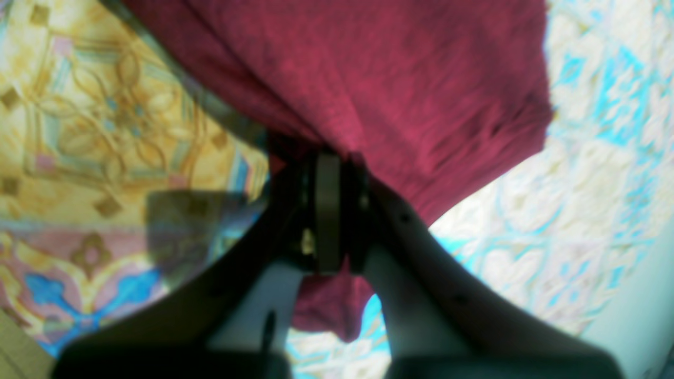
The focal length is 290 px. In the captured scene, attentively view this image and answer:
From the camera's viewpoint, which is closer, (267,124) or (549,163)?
(267,124)

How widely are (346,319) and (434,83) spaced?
128 millimetres

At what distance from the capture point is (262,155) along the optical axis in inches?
5.41

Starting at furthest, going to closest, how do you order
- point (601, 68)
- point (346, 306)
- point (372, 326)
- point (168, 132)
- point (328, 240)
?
point (601, 68), point (372, 326), point (346, 306), point (168, 132), point (328, 240)

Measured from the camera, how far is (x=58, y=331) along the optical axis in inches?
4.58

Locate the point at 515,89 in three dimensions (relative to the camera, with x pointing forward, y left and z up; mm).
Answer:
(165, -103, 58)

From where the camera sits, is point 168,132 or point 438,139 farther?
point 438,139

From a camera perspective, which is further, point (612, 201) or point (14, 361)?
point (612, 201)

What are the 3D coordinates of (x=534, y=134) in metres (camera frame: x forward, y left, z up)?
(0.181, -0.125, 0.035)

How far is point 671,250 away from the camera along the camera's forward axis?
1.225 ft

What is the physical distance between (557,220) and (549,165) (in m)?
0.052

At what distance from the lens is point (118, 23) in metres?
0.107

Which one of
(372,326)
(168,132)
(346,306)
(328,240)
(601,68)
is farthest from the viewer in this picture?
(601,68)

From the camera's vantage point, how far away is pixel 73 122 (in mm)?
107

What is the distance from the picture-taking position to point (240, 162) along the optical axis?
0.134 m

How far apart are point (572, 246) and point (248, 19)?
1.034 ft

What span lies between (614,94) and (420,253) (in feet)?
0.976

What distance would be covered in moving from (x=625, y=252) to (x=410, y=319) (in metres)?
0.390

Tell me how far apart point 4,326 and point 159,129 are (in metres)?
0.097

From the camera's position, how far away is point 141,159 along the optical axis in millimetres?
118

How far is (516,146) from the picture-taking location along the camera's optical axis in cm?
17.7

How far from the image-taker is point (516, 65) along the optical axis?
161mm

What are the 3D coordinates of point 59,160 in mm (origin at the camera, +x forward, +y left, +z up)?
(107, 104, 11)
